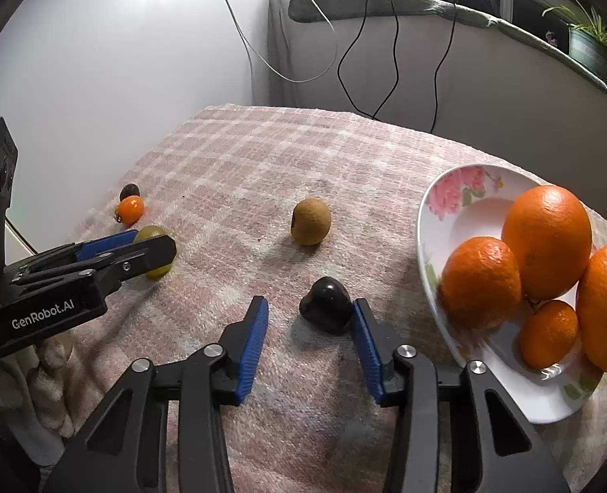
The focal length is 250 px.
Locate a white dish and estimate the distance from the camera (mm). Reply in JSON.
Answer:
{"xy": [437, 188], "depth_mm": 131}

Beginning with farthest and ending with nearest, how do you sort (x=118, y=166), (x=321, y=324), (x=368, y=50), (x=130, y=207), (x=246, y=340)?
(x=368, y=50), (x=118, y=166), (x=130, y=207), (x=321, y=324), (x=246, y=340)

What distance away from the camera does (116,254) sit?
0.105 m

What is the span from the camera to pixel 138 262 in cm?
11.3

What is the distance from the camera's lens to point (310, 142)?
23.1 centimetres

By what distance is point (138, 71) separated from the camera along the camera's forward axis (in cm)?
22.0

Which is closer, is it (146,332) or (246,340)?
(246,340)

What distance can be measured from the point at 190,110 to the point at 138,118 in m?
0.103

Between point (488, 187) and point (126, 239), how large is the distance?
0.897 ft

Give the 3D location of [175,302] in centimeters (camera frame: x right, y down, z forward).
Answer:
(-8.0, 3.5, 13.6)

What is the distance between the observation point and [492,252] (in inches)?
2.99

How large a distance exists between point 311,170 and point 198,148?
5.70 inches

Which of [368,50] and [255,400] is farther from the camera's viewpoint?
[368,50]

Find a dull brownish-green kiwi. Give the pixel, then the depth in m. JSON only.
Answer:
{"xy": [310, 221], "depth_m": 0.143}

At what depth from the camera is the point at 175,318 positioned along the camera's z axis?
0.424 ft

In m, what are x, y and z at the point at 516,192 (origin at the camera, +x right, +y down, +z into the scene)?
(0.165, -0.041, 0.136)

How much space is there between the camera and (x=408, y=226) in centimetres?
15.8

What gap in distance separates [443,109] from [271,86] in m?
0.401

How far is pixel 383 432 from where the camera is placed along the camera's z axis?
84 millimetres
